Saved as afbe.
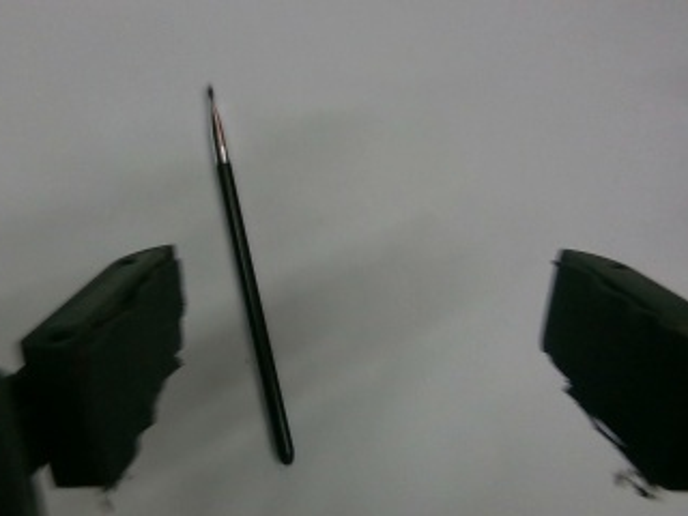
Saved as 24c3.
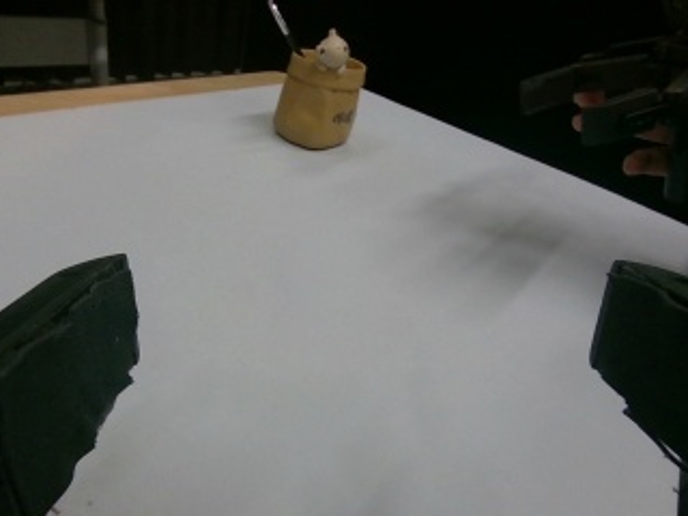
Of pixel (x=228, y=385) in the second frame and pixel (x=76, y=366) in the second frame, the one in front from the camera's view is pixel (x=76, y=366) in the second frame.
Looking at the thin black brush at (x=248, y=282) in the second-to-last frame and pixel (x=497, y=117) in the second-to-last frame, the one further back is pixel (x=497, y=117) in the second-to-last frame.
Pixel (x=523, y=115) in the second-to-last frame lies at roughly 234 millimeters from the camera.
